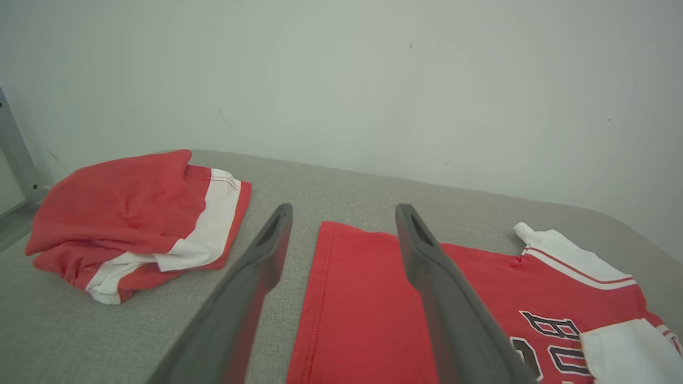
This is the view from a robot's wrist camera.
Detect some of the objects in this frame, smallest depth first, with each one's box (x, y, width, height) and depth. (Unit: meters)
1. crumpled red white cloth: [25, 150, 226, 155], 0.202 m
2. red sports jersey: [288, 222, 392, 161], 0.224 m

